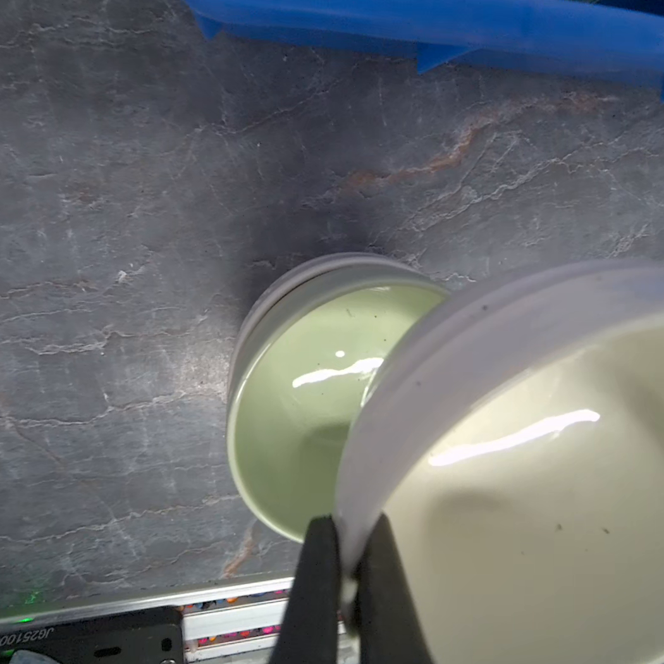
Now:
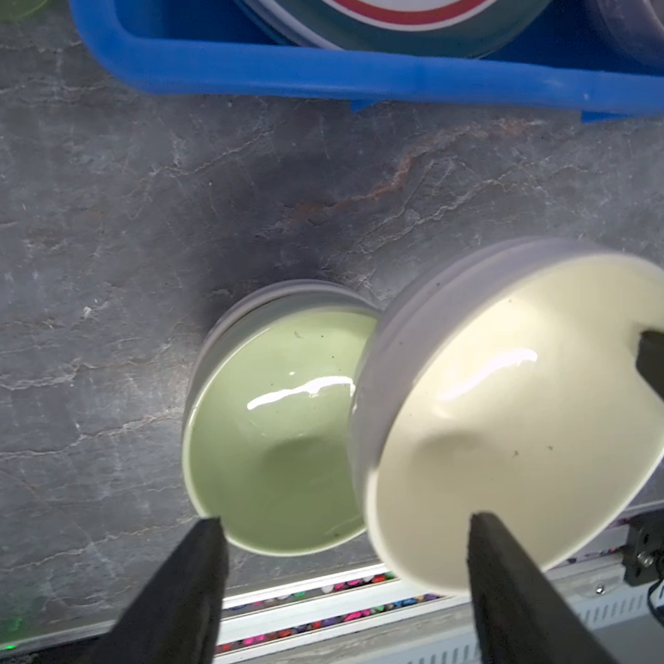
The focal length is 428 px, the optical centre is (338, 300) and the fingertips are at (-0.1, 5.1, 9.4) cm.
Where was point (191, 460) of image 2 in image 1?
[236, 435]
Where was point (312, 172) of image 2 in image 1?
[366, 139]
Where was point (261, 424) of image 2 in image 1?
[305, 404]
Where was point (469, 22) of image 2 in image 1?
out of view
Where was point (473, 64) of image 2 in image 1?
[585, 8]
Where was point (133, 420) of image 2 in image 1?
[164, 395]
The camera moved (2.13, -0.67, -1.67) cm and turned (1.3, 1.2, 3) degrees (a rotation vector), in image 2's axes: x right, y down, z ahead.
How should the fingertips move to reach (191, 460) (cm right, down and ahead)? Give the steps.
Match in image 1: (236, 435)
Lens distortion: small
With the camera's turn undone = (236, 435) rotated by (-1.3, -1.2, -3) degrees = (233, 452)
Disparity in x = 233 − 191 = 42 px
Pixels from centre = 233 − 338 = -105 px
Depth = (focal length × move right − pixels from centre × move ahead) / disparity = (428 × 2.13 − (-105) × (-1.67)) / 42 = (911.64 − 175.35) / 42 = 736.29 / 42 = 17.5 cm
Right of the camera ≈ -6.0 cm
Down from the camera ≈ 6.1 cm
Offset = (right, down, depth) − fingertips = (-6.0, 6.1, 17.5) − (-0.1, 5.1, 9.4) = (-5.9, 1.0, 8.1) cm
Would the fingertips close on that exact spot? no
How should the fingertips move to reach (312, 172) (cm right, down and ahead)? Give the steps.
Match in image 1: (366, 139)
Lens distortion: small
With the camera's turn undone = (366, 139) rotated by (-1.3, -1.2, -3) degrees = (349, 149)
Disparity in x = 349 − 312 = 37 px
Pixels from centre = 349 − 338 = 11 px
Depth = (focal length × move right − pixels from centre × move ahead) / disparity = (428 × 2.13 − 11 × (-1.67)) / 37 = (911.64 − (-18.37)) / 37 = 930.01 / 37 = 25.1 cm
Right of the camera ≈ -1.6 cm
Down from the camera ≈ -7.0 cm
Offset = (right, down, depth) − fingertips = (-1.6, -7.0, 25.1) − (-0.1, 5.1, 9.4) = (-1.5, -12.1, 15.7) cm
Would the fingertips close on that exact spot? no
